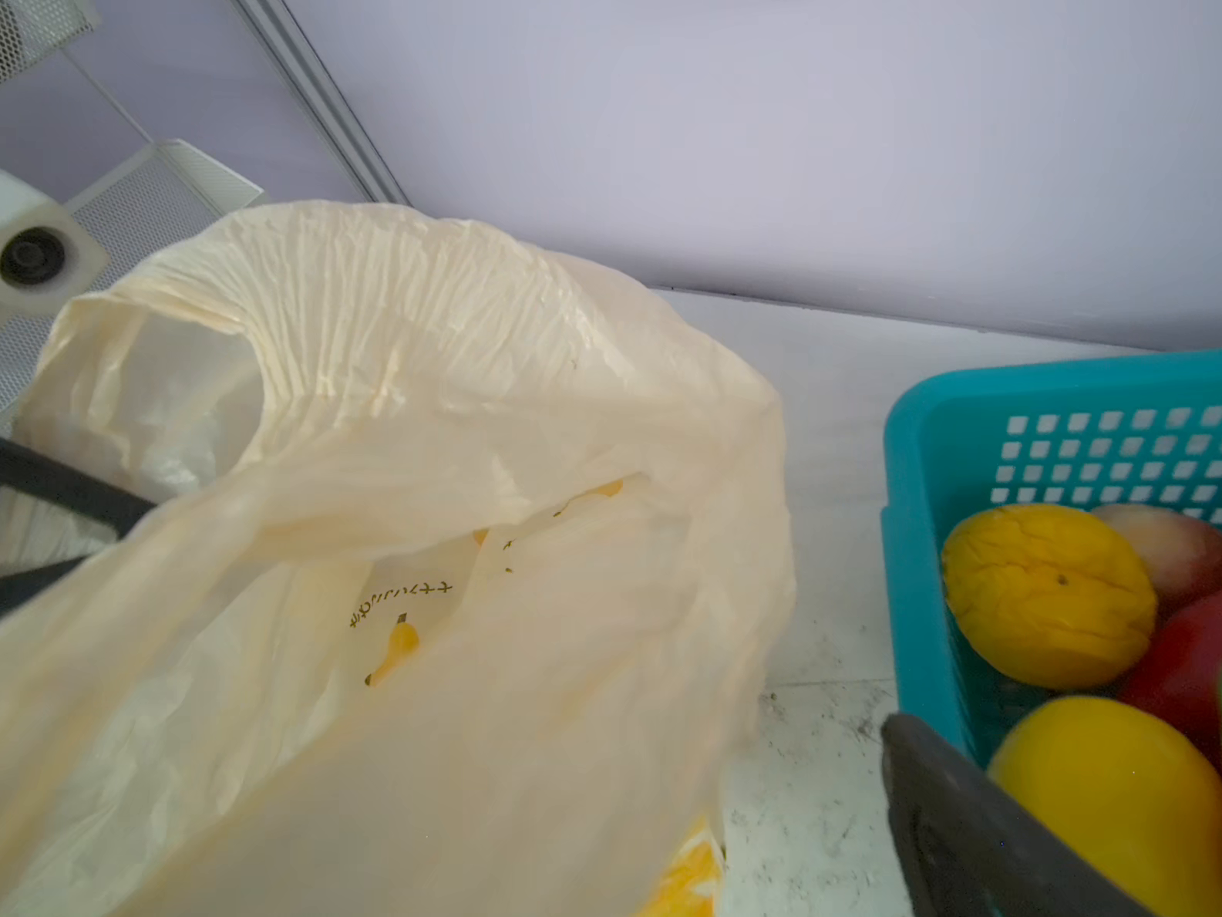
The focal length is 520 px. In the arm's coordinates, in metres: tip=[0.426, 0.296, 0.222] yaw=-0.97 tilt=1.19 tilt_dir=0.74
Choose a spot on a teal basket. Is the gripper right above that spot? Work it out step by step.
Teal basket: at (1156, 429)
Going straight down, the gripper lands at: (757, 845)
Error right in the picture: about 0.188 m
Error up in the picture: about 0.116 m
Picture right, in the arm's axes = (cos(yaw), sin(yaw)) = (cos(-0.97), sin(-0.97)) = (0.565, -0.825)
Picture up, in the arm's axes = (-sin(yaw), cos(yaw)) = (0.825, 0.565)
Move = error right * picture right + error up * picture up = 0.188 * (0.565, -0.825) + 0.116 * (0.825, 0.565) = (0.202, -0.090) m
New position = tip + move = (0.426, 0.296) + (0.202, -0.090) = (0.628, 0.206) m
Distance to move = sqrt(0.202^2 + (-0.090)^2) = 0.221 m
Lined up (within 0.02 m)? 0.221 >= 0.02, so no
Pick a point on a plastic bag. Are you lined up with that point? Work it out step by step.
Plastic bag: at (375, 387)
Going straight down, the gripper lands at: (757, 845)
Error right in the picture: about -0.078 m
Error up in the picture: about 0.098 m
Picture right, in the arm's axes = (cos(yaw), sin(yaw)) = (cos(-0.97), sin(-0.97)) = (0.565, -0.825)
Picture up, in the arm's axes = (-sin(yaw), cos(yaw)) = (0.825, 0.565)
Move = error right * picture right + error up * picture up = -0.078 * (0.565, -0.825) + 0.098 * (0.825, 0.565) = (0.037, 0.120) m
New position = tip + move = (0.426, 0.296) + (0.037, 0.120) = (0.463, 0.416) m
Distance to move = sqrt(0.037^2 + 0.120^2) = 0.126 m
Lined up (within 0.02 m)? 0.126 >= 0.02, so no
